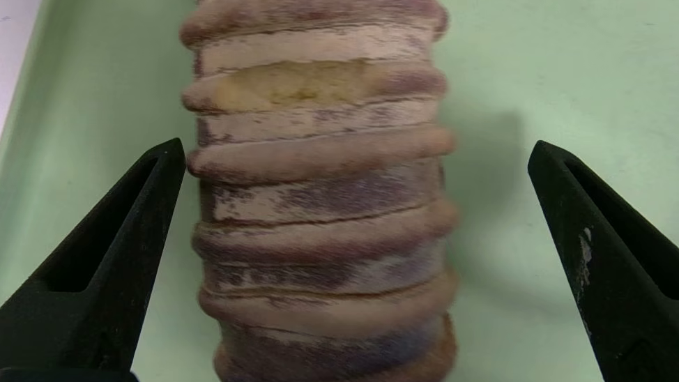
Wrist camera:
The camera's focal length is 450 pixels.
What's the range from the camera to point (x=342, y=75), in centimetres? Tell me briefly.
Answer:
The camera is separated from point (x=342, y=75) by 9.7cm.
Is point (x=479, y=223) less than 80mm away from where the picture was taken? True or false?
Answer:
False.
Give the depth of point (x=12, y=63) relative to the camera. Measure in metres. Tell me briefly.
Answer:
Measured from the camera, point (x=12, y=63) is 0.137m away.
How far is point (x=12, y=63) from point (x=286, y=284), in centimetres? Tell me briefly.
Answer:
Between point (x=12, y=63) and point (x=286, y=284), the distance is 11.6cm.
